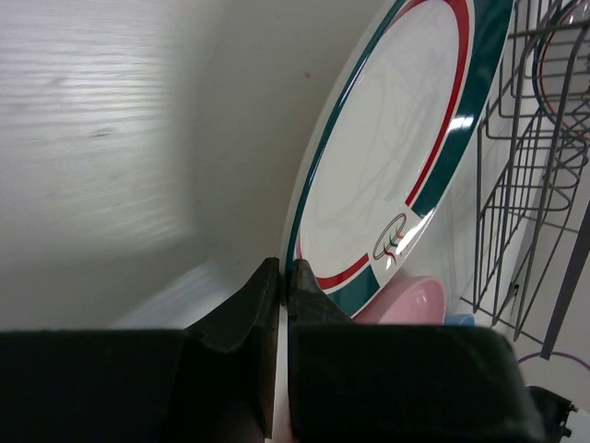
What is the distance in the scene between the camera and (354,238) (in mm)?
208

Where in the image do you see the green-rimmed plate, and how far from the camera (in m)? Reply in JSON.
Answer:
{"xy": [396, 157], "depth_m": 0.211}

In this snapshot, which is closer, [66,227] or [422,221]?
[66,227]

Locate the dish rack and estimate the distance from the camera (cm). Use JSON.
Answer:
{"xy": [527, 166], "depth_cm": 47.6}

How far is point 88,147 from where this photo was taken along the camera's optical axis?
3.88 inches

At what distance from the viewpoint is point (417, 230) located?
0.810 ft

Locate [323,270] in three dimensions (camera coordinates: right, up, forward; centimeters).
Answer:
(1.4, -2.4, 19.3)

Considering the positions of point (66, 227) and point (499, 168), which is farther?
point (499, 168)

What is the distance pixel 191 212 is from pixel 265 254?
0.046 m

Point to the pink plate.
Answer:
(407, 301)

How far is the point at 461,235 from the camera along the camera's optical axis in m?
0.382

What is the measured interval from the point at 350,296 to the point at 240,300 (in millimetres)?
124

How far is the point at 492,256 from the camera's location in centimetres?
50.4

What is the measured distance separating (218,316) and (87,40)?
7.7cm

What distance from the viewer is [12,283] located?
0.310ft

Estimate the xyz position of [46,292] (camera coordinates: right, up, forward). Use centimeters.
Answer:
(-7.1, -1.9, 10.1)

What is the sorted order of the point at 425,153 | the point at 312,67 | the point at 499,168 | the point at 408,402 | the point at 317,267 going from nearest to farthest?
the point at 408,402 → the point at 312,67 → the point at 317,267 → the point at 425,153 → the point at 499,168

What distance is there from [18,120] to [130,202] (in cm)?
3.5

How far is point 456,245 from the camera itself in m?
0.379

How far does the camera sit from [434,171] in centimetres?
23.5
